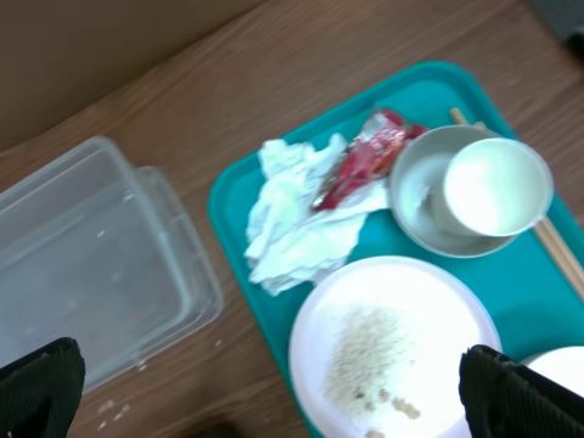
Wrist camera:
(1) Along the line the hand is pointing, how far ahead of the fingertips does the teal tray at [544, 321] lie in mm? No need to be exact. Number only.
Solution: 213
(2) Horizontal alignment with the teal tray at [544, 321] requires moving which way, left or right?
Solution: right
